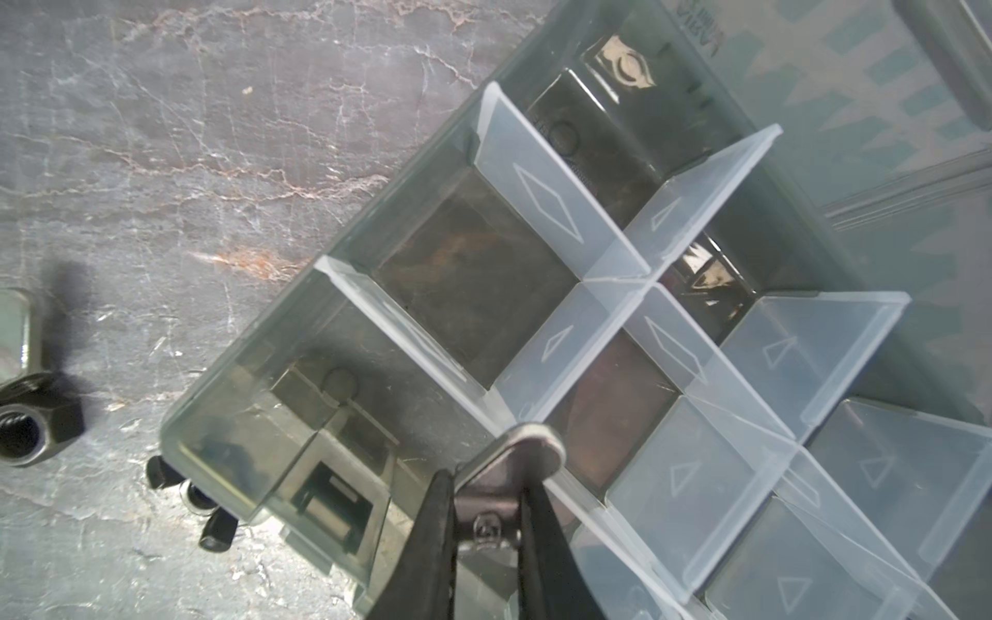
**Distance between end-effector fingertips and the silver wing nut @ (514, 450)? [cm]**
2.5

